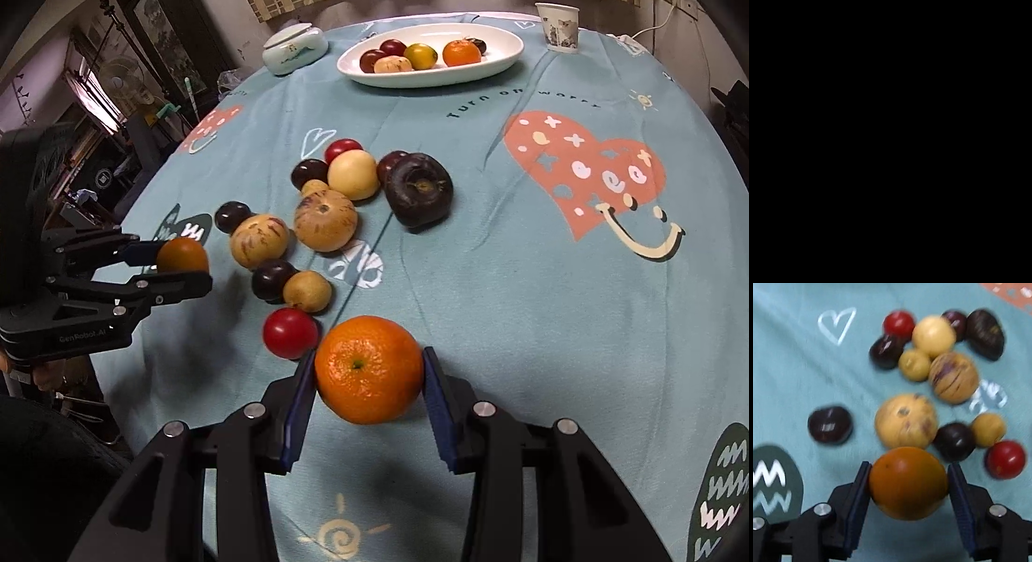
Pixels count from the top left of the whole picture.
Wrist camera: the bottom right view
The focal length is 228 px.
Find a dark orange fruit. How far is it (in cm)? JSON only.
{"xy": [908, 483], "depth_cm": 9.8}
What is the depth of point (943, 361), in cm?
17.0
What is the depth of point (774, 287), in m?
0.254
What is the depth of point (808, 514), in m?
0.070
